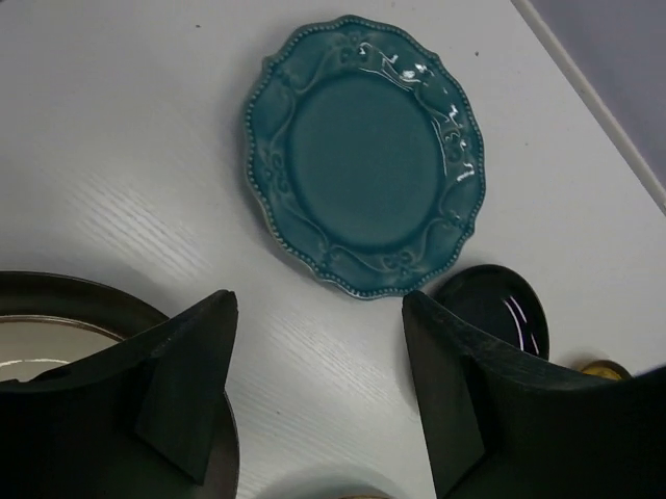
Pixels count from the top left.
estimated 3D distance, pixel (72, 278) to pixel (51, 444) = 7.4 inches
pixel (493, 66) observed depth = 15.2 inches
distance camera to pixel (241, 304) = 10.7 inches
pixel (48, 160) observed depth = 9.0 inches
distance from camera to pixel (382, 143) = 12.3 inches
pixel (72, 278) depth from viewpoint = 8.5 inches
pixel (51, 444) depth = 2.2 inches
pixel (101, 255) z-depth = 9.3 inches
